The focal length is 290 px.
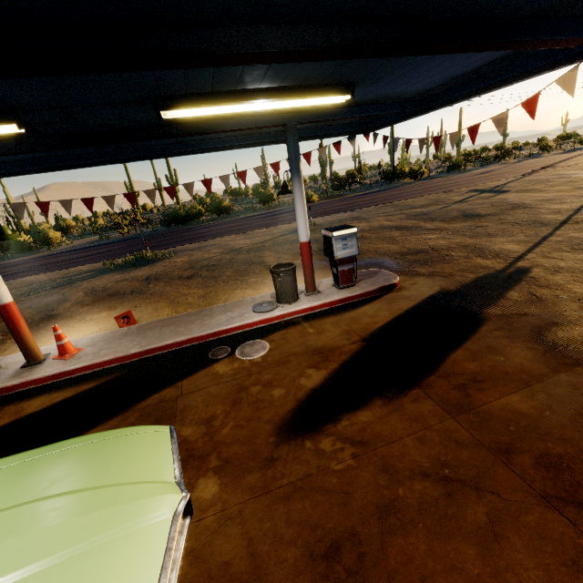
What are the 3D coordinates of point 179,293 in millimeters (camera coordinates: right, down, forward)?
(-3622, 74, 9461)

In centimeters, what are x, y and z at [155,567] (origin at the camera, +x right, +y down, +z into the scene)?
(-89, 180, 190)

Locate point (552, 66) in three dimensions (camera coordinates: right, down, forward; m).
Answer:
(3.85, -3.32, 4.30)

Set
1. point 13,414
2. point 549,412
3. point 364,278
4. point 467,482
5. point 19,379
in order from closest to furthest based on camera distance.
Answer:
point 467,482, point 549,412, point 13,414, point 19,379, point 364,278

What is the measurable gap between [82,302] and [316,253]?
840 cm

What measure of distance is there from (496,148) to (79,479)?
76.3 metres

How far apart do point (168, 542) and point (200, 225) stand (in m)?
24.0

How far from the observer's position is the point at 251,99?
4.27m

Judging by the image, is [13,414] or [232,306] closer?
[13,414]

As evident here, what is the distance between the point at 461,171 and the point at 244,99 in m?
37.2

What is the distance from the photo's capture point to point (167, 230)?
80.6 ft

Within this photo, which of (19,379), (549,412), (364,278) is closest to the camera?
(549,412)

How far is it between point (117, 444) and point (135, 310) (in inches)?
261

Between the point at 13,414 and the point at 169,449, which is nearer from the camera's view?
the point at 169,449

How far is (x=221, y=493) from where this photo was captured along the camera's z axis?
3164mm

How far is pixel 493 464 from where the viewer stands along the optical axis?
3.11 metres

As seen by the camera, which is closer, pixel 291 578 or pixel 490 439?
pixel 291 578

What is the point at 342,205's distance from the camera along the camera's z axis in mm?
21672

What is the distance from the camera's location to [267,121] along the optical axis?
5.97 meters

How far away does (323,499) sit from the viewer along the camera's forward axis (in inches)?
116

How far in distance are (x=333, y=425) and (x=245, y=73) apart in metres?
4.55

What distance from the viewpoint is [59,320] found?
8.63 m

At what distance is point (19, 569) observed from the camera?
1.85 meters
